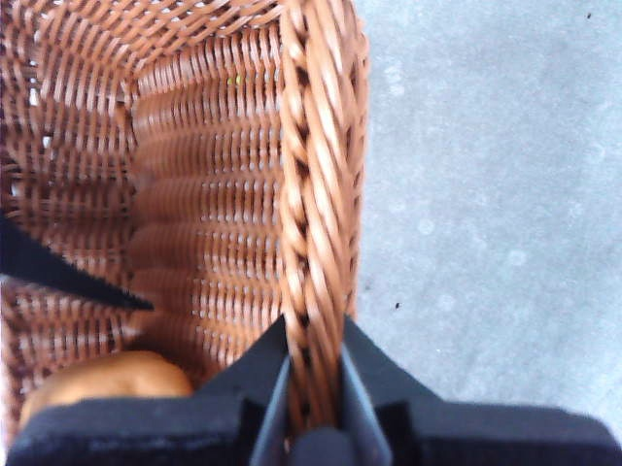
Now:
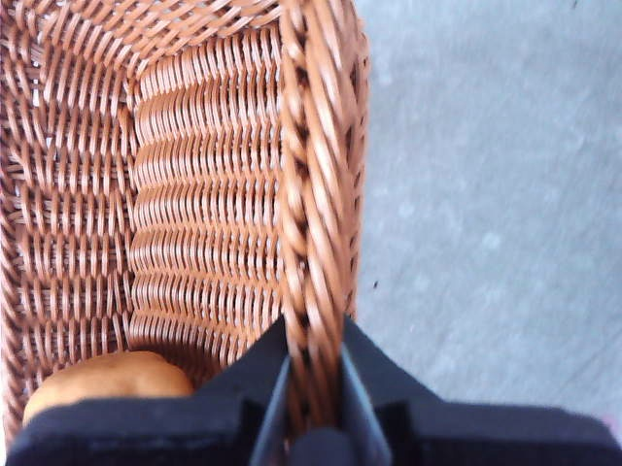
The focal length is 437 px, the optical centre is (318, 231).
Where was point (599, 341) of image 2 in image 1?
out of view
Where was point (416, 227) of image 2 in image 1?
[437, 244]
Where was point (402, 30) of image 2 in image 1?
[413, 40]
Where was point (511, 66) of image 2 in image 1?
[528, 78]
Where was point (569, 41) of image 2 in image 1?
[585, 53]
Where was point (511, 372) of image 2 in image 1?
[544, 392]
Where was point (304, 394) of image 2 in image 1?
on the gripper
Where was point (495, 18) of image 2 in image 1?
[508, 30]
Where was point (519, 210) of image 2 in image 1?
[544, 225]
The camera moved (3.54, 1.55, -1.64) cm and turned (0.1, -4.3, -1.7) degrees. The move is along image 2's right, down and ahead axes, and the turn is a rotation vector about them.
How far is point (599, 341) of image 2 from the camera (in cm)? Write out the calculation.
In image 1: out of view, so can't triangulate
Estimated depth ≈ 26.4 cm
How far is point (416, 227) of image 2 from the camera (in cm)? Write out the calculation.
In image 1: (437, 244)
Lens distortion: small
With the camera's turn undone = (437, 244) rotated by (-0.1, 4.3, 1.7) degrees = (473, 249)
Disparity in x = 473 − 416 = 57 px
Pixels from centre = 473 − 318 = 155 px
Depth = (focal length × move right − pixels from centre × move ahead) / disparity = (437 × 3.54 − 155 × (-1.64)) / 57 = (1546.98 − (-254.2)) / 57 = 1801.18 / 57 = 31.6 cm
